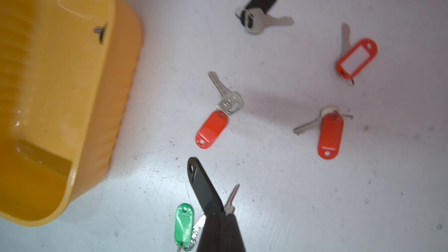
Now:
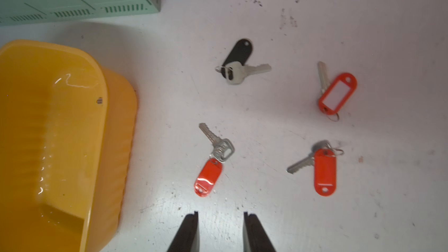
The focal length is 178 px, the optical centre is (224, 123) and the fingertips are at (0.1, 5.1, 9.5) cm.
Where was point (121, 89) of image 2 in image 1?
[127, 20]
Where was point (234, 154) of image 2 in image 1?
[242, 108]
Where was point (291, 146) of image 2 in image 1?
[301, 107]
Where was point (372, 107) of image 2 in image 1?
[386, 77]
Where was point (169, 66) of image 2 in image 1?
[183, 3]
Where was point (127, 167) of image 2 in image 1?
[123, 109]
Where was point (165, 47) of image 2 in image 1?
out of view
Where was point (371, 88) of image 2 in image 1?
[390, 58]
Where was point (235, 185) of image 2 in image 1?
[238, 140]
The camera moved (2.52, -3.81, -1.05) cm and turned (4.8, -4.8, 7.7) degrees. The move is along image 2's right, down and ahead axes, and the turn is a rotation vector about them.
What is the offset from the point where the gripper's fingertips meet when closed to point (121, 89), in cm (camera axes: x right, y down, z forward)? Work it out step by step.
Match in image 1: (127, 20)
Lens distortion: small, but non-square pixels can throw off triangulation
Depth ≈ 21.4 cm
Right of the camera ≈ -12.3 cm
Down from the camera ≈ -3.8 cm
Offset = (right, down, depth) − fingertips = (-12.3, -3.8, 21.4) − (0.1, 5.1, 9.5) = (-12.4, -8.9, 11.9) cm
Between the fingers? no
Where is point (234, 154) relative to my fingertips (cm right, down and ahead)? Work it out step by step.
Match in image 1: (242, 108)
Lens distortion: small, but non-square pixels can throw off triangulation
Depth ≈ 21.9 cm
Right of the camera ≈ 1.3 cm
Down from the camera ≈ 3.5 cm
Offset = (right, down, depth) − fingertips = (1.3, 3.5, 21.9) − (0.1, 5.1, 9.5) = (1.2, -1.6, 12.4) cm
Between the fingers? no
